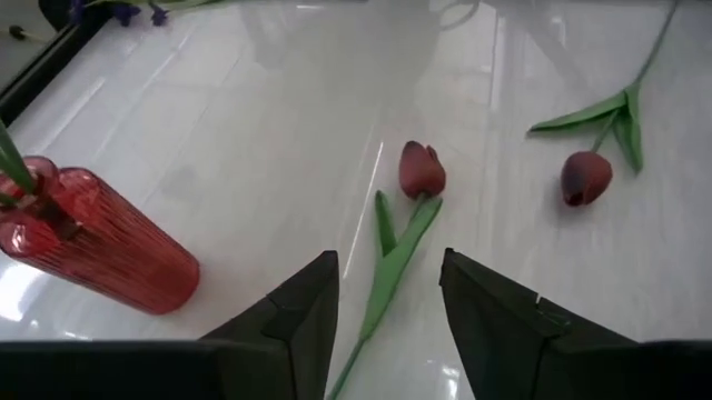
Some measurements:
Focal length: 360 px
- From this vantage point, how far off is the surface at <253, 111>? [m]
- approx. 0.371 m
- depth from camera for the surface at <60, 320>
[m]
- approx. 0.268 m
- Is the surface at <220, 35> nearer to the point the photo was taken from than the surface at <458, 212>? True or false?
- false
